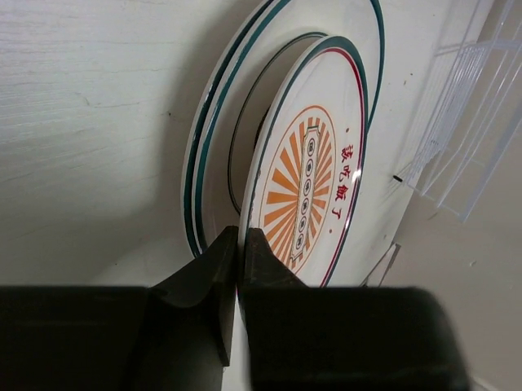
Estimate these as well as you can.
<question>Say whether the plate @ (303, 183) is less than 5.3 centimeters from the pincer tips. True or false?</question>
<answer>False</answer>
